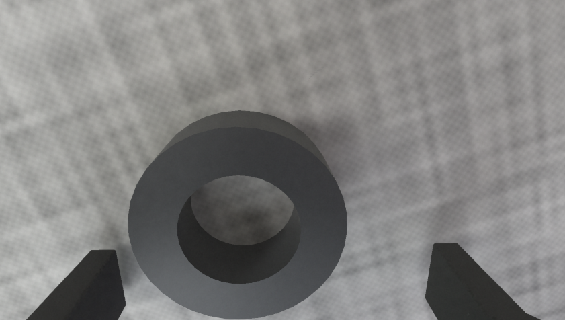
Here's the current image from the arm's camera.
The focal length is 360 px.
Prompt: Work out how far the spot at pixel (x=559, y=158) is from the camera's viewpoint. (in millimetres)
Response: around 113 mm

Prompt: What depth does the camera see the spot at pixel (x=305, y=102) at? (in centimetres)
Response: around 10.2 cm

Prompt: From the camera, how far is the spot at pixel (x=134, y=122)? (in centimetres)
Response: around 10.1 cm

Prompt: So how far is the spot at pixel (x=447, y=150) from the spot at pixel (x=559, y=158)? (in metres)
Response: around 0.037 m

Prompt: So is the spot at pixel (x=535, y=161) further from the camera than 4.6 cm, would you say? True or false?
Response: true

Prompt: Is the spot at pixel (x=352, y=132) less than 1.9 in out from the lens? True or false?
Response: false

